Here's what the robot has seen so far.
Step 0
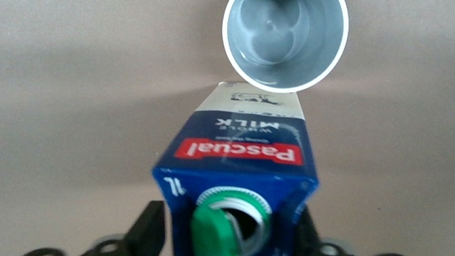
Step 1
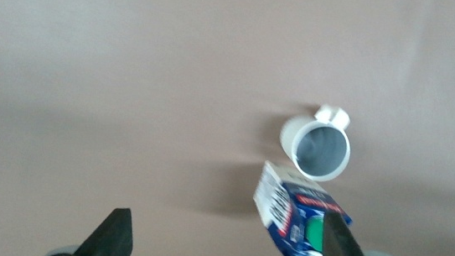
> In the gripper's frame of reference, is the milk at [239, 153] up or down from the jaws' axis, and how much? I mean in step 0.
Move 4.4 cm up.
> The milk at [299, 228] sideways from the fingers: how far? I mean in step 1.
6.8 cm right.
